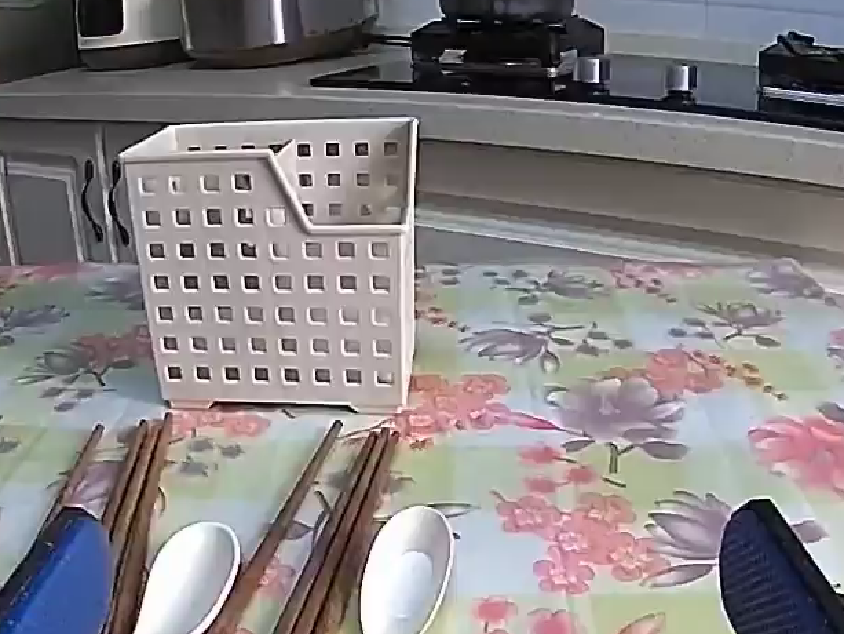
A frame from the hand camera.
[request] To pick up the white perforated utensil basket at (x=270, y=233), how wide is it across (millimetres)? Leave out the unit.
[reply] 145
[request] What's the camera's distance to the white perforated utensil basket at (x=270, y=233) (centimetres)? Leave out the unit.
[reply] 42.3
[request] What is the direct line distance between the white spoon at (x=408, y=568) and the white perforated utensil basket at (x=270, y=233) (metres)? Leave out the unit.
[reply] 0.183
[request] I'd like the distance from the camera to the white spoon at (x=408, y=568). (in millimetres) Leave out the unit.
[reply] 328
